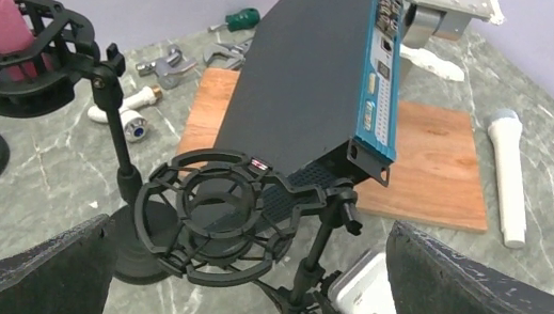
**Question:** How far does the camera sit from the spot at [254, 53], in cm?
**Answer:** 70.8

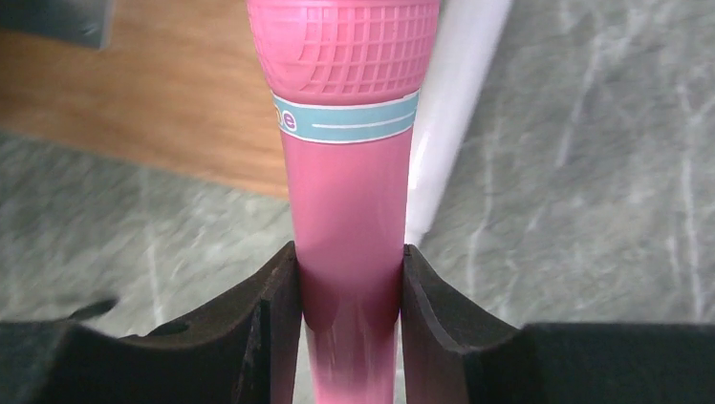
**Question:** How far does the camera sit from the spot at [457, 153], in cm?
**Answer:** 26.2

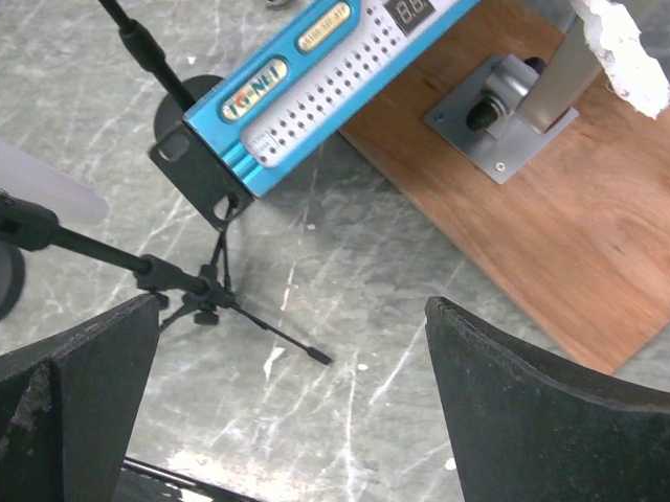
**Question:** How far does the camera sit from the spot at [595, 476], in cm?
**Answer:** 6.4

